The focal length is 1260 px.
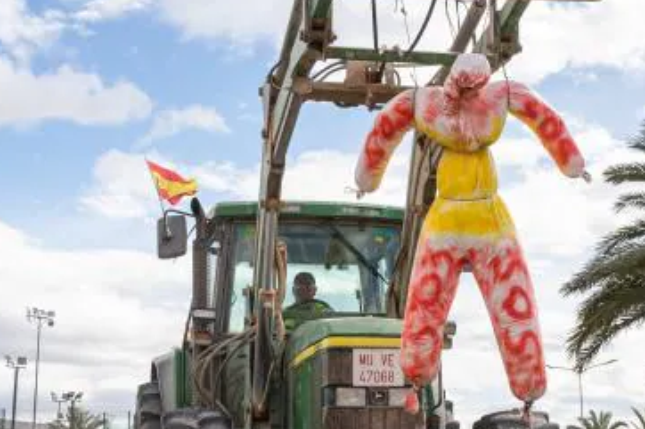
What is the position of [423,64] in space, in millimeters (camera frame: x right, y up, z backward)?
(664, 985, -8311)

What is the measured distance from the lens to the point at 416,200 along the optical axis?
898 centimetres

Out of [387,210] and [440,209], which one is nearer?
[440,209]

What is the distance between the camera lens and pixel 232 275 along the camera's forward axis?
9771 millimetres

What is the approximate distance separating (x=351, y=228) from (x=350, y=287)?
1.50 feet

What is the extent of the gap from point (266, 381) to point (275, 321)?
0.41m

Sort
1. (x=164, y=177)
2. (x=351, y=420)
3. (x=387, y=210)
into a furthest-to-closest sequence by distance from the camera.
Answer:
1. (x=164, y=177)
2. (x=387, y=210)
3. (x=351, y=420)

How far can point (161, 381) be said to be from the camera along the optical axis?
1109 centimetres

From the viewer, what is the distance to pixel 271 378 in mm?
8479

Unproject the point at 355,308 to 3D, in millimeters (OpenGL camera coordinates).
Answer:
(252, -719, -9604)

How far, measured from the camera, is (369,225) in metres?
9.76

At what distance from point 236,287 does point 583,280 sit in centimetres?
1517

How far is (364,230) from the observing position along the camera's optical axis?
9752 mm

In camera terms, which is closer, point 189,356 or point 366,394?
point 366,394

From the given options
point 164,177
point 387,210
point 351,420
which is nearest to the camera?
point 351,420

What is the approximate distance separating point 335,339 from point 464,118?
1.58m

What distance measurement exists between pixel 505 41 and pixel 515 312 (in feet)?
6.03

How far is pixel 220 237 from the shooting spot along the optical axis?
32.6 ft

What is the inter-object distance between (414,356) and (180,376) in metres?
3.12

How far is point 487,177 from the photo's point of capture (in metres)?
7.81

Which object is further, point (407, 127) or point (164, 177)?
point (164, 177)

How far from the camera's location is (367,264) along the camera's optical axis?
9.69 m

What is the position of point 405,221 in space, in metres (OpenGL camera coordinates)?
(0.60, -0.05, -9.17)
